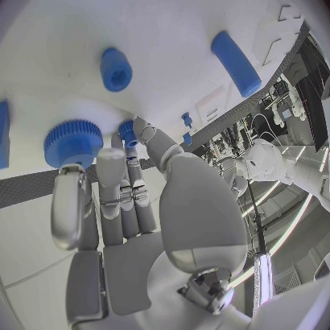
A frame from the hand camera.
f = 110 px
Query: The small blue peg at column 127, row 127 is less than 7 centimetres from camera, true? Return a boolean.
Result: false
Query: The blue toothed wheel at column 73, row 143 is less than 3 centimetres from camera, true? Return a boolean.
Result: false
Query: Point column 167, row 47 is less than 10 centimetres from camera, true? Return a boolean.
Result: true
Query: Point column 194, row 107 is less than 36 centimetres from camera, true? Return a boolean.
Result: true
Query: Point column 122, row 98 is less than 3 centimetres from camera, true? Return a boolean.
Result: false
